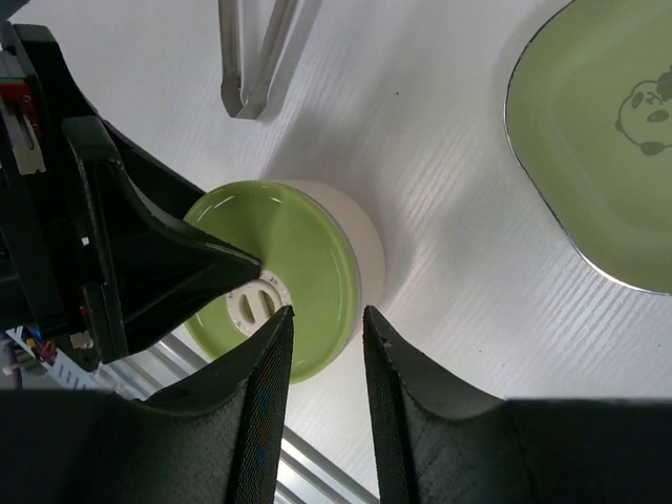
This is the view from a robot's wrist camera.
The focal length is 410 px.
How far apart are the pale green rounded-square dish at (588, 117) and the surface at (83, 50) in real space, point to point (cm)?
36.9 cm
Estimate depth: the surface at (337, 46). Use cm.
25.4 cm
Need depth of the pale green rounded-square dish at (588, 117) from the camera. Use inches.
8.3 in
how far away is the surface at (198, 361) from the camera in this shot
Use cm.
34.8 cm
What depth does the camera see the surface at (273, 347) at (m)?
0.103 m
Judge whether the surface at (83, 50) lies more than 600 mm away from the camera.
no
